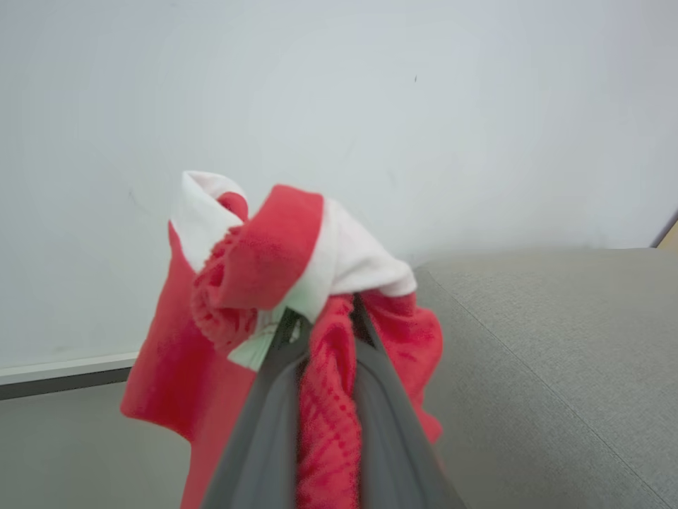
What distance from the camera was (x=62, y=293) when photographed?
19.06 inches

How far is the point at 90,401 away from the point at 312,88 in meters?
0.65

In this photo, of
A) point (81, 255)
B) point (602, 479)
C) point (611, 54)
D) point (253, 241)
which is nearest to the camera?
point (253, 241)

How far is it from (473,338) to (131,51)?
57.8 cm

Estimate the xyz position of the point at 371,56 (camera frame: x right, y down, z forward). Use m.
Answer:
(0.048, -0.290, 0.517)

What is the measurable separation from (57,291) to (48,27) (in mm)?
347

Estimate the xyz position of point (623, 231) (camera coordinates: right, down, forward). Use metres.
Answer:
(0.991, -0.080, 1.237)

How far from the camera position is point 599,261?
73.0 cm

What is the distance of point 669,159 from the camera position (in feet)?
3.62

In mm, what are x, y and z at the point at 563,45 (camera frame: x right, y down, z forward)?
(418, -390, 666)

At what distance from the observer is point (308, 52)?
0.47 metres

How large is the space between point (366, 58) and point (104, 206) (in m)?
0.43

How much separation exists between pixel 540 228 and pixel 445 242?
34.8 centimetres

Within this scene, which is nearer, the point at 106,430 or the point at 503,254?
the point at 106,430

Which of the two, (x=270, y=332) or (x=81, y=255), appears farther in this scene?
(x=81, y=255)

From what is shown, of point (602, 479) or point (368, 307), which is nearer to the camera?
point (368, 307)

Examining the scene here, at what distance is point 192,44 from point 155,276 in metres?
0.34

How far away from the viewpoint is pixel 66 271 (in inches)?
18.55

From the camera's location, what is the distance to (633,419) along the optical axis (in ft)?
1.30

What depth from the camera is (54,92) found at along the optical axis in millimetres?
365

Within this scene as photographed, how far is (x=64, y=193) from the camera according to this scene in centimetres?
42.0

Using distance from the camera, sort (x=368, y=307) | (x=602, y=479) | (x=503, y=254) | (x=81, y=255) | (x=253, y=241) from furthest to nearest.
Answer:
(x=503, y=254), (x=81, y=255), (x=602, y=479), (x=368, y=307), (x=253, y=241)

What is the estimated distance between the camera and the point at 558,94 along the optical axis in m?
0.73
